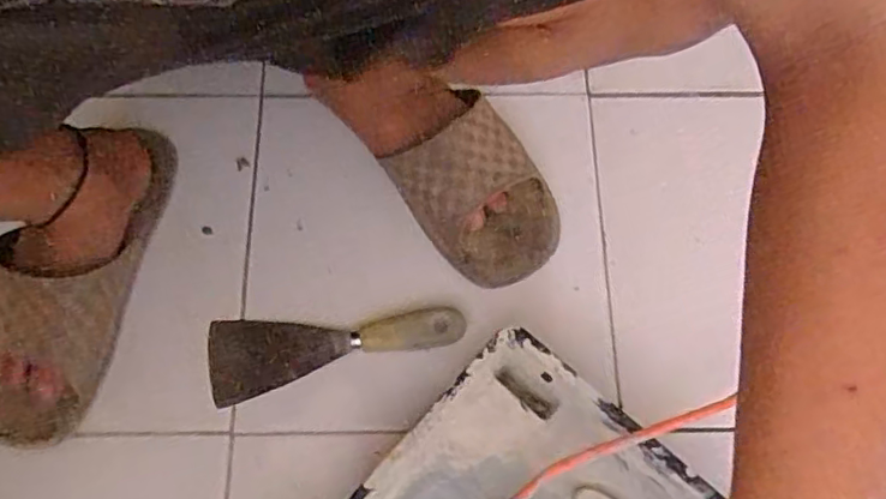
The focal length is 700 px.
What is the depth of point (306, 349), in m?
0.550
